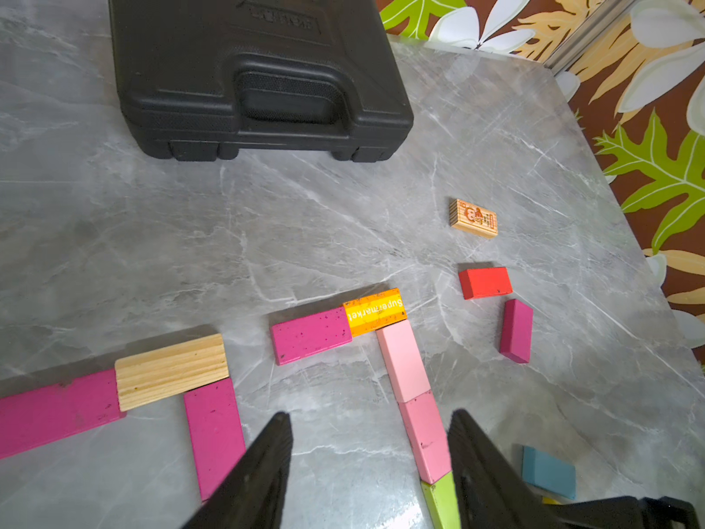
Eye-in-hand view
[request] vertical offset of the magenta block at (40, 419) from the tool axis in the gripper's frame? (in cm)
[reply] Down by 5.6 centimetres.
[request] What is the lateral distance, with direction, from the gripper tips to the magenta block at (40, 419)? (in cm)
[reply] Left by 17.8 centimetres.
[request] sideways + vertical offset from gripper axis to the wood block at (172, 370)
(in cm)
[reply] Left by 12.7 centimetres, down by 5.6 centimetres.
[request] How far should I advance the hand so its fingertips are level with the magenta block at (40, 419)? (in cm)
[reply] Approximately 4.4 centimetres.
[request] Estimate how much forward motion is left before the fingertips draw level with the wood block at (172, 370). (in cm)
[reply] Approximately 7.8 centimetres.
